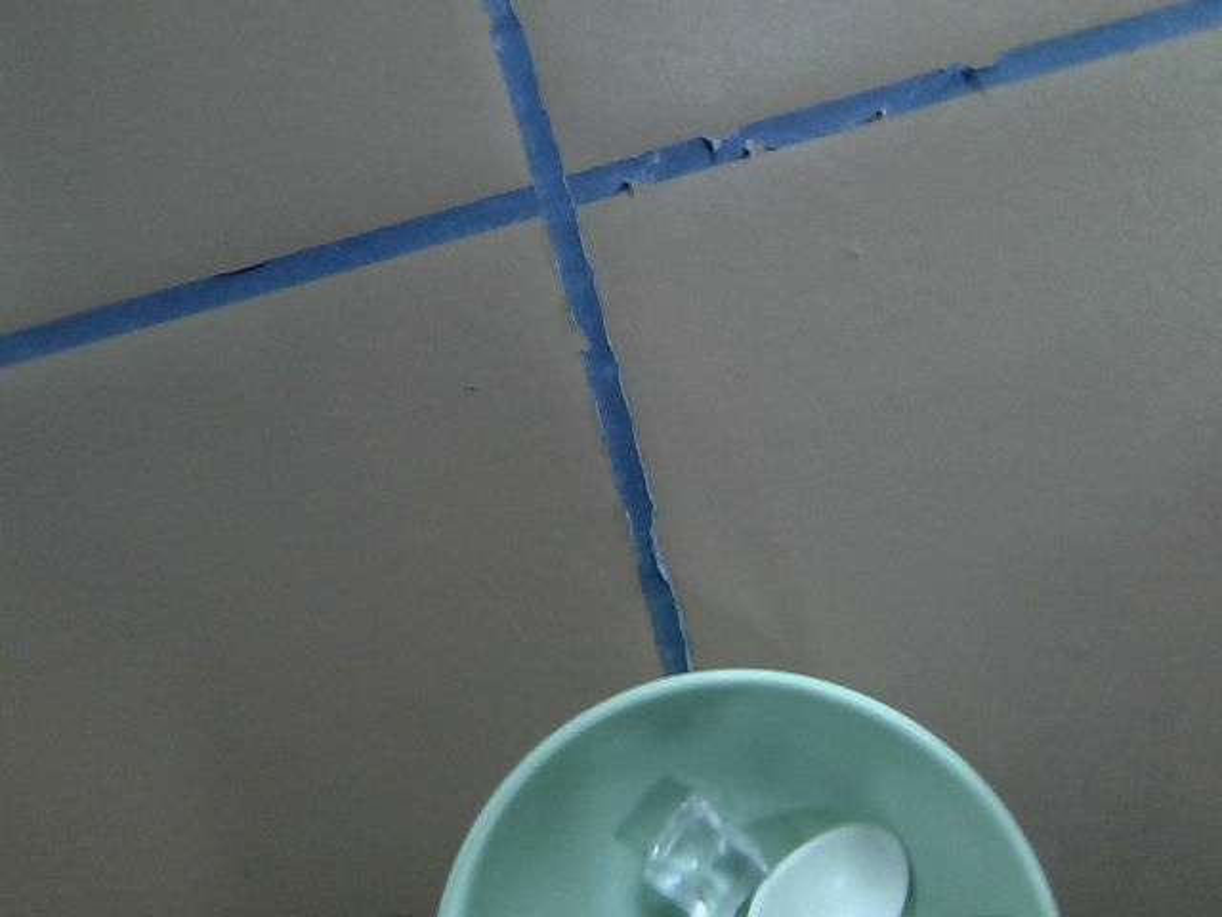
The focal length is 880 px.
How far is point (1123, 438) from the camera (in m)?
0.25
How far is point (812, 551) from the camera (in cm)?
24.9
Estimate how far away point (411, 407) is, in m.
0.26
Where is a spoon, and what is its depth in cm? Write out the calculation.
Pixel: (846, 874)
Edge pixels: (774, 870), (907, 870)
Span in pixels = 907 - 774 = 133 px
Real span ~ 3.4 cm
Depth = focal length * real span / span in pixels = 880 * 3.4 / 133 = 22.5 cm
